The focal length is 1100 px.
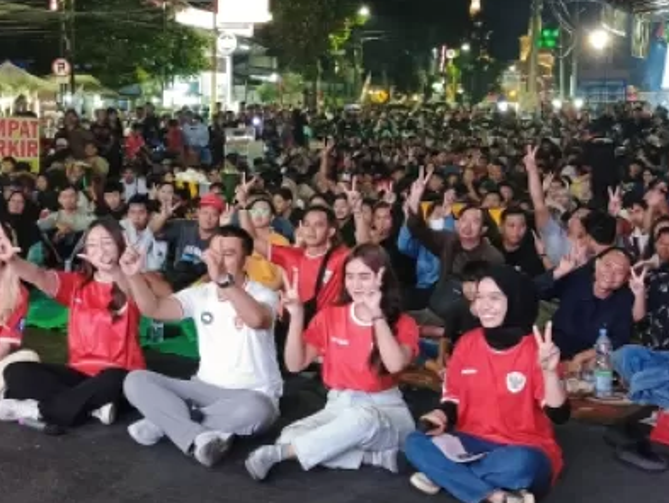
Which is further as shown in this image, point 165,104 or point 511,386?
point 165,104

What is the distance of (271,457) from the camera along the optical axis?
5.52 m

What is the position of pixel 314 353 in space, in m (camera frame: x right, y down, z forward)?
(-0.11, 0.55, 5.89)

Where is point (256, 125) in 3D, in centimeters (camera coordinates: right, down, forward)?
(-195, -313, 2738)

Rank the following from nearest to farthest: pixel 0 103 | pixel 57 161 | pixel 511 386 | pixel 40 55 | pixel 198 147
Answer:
pixel 511 386 → pixel 57 161 → pixel 198 147 → pixel 0 103 → pixel 40 55

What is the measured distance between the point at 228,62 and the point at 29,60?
42.2 ft

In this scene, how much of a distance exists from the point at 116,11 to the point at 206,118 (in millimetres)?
10801

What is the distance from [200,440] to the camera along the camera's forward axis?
18.7 feet

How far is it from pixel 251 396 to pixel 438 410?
109 centimetres

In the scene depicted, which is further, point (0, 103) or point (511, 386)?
point (0, 103)

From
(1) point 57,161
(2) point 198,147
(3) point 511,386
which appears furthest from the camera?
(2) point 198,147

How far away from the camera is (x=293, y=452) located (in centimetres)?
558

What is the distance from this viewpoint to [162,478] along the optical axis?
5585mm

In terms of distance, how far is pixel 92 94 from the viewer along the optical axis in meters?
35.5

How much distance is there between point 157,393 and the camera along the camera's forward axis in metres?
5.93

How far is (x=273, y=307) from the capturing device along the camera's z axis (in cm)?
625

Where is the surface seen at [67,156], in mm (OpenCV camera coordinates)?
(-3918, -1397, 16049)

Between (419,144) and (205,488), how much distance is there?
17.0 meters

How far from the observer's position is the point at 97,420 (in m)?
6.44

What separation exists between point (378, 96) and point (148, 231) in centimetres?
6636

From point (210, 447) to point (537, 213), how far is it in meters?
5.14

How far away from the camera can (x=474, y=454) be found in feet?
17.4

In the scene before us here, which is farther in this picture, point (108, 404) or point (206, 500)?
point (108, 404)
